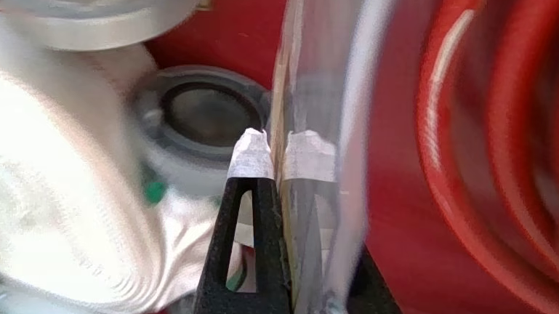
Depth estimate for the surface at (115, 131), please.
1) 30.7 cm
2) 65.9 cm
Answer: 1)
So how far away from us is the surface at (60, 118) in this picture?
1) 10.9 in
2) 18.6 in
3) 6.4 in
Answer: 1)
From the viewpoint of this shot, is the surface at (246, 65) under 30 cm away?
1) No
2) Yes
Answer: 1)
